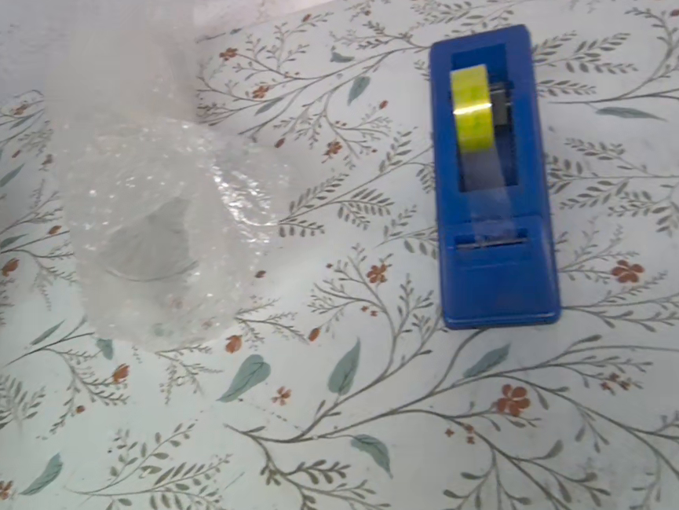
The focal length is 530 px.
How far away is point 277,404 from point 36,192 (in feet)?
1.07

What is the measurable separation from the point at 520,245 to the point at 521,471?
9.9 centimetres

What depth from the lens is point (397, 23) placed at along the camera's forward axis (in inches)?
17.87

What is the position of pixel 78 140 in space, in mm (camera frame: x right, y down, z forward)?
(-166, -68, 347)

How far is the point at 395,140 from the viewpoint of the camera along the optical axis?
14.97 inches

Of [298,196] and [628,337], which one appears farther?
[298,196]

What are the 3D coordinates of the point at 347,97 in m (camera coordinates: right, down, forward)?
(0.008, -0.116, 0.421)

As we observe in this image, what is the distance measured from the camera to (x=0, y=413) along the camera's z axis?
358 millimetres

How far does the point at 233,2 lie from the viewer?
0.54 meters

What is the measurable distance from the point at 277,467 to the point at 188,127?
0.18 metres

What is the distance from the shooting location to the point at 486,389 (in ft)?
0.87

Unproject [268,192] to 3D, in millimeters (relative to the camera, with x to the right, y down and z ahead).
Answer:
(-39, -32, 296)

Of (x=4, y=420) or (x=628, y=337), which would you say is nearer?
(x=628, y=337)

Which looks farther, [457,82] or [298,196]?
[298,196]

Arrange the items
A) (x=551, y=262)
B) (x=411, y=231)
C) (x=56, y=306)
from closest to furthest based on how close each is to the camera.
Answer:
(x=551, y=262) → (x=411, y=231) → (x=56, y=306)

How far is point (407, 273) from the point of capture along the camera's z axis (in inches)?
12.46

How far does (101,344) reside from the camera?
0.36 metres

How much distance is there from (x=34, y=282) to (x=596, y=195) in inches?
16.09

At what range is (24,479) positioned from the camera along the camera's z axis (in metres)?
0.32

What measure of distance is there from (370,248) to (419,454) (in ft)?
0.41

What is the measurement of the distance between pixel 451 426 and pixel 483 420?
0.02 meters

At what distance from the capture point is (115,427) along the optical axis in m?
0.32

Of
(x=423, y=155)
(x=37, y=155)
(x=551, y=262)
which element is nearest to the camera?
(x=551, y=262)
